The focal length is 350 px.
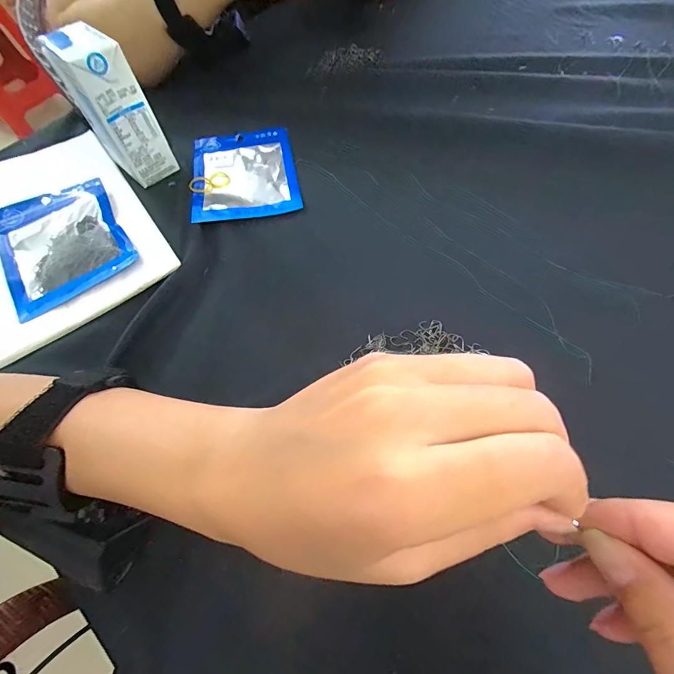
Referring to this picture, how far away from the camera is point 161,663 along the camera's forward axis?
36.2 centimetres

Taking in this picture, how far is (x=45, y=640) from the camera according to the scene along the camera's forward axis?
0.32 m

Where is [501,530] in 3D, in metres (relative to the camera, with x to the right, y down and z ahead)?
(0.050, 0.059, 0.106)

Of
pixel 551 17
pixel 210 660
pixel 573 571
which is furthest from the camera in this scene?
pixel 551 17

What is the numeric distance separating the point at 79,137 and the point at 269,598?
571 mm

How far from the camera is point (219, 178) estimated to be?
0.34 m

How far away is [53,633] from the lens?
323mm

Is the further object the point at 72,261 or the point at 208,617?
the point at 208,617

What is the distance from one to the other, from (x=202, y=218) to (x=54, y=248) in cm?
12.3

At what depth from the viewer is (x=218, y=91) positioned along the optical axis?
16.44 inches

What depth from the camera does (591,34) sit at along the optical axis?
1.394ft

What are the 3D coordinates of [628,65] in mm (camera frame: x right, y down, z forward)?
(321, -300, 388)

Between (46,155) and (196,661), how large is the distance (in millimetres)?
578

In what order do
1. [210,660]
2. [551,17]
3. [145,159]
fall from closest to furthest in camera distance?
[145,159]
[210,660]
[551,17]

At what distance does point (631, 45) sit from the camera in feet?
1.34

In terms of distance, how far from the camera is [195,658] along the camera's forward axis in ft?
1.22

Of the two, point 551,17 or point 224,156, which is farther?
point 551,17

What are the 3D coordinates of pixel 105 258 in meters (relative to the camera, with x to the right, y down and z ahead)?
(-0.192, -0.065, 0.291)

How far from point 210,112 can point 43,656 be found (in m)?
0.58

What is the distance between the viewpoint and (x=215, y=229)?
30.4 centimetres

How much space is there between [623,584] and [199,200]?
0.36m

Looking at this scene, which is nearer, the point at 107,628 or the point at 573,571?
the point at 573,571

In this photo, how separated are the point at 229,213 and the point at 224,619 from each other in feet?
1.42
